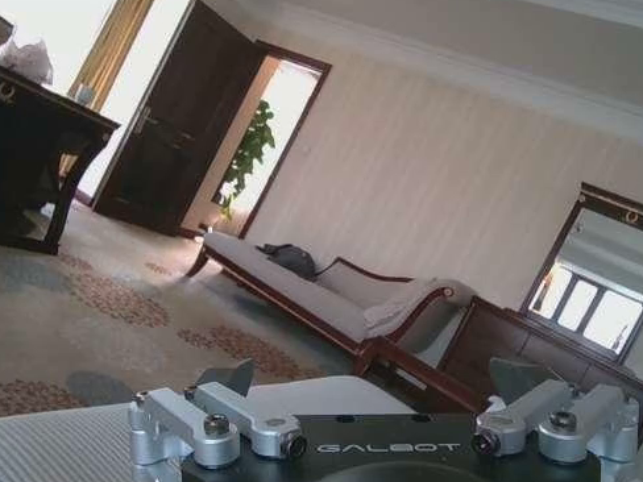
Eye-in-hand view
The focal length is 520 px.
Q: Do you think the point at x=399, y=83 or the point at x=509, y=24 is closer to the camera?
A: The point at x=509, y=24 is nearer.
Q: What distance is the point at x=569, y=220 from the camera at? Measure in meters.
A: Approximately 3.42 metres.
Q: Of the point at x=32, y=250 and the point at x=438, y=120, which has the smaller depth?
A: The point at x=32, y=250, I think.
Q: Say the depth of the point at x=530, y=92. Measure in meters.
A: 3.71 metres from the camera.
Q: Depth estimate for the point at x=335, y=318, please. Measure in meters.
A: The camera is 3.37 metres from the point at x=335, y=318.
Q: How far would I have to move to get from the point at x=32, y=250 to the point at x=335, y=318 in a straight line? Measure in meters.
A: I'd say 1.77 metres.
